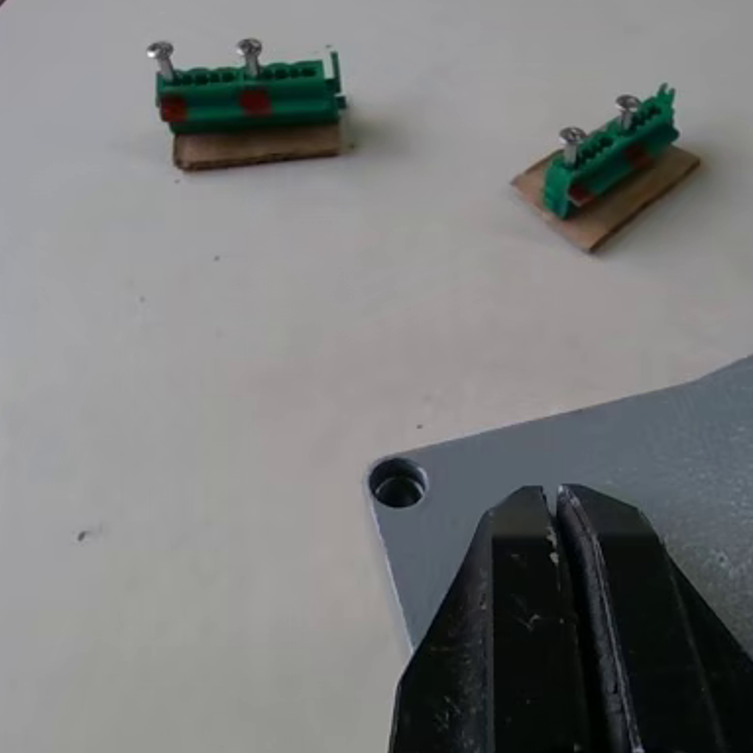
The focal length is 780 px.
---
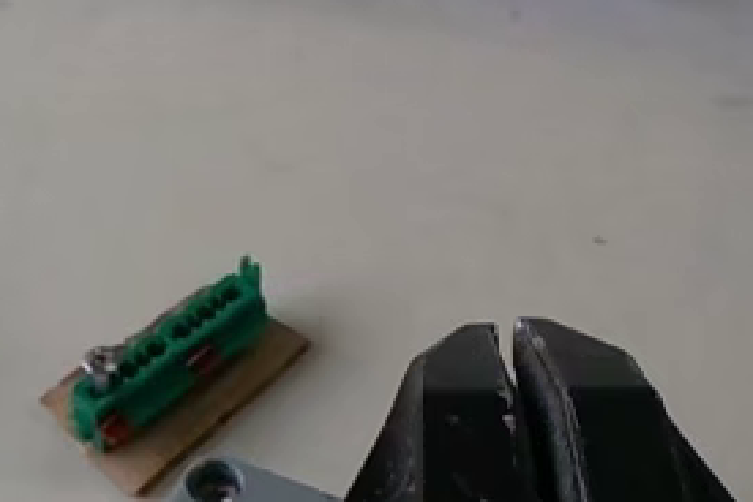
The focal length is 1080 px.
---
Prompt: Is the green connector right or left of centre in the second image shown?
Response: left

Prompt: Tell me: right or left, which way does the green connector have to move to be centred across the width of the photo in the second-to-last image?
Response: left

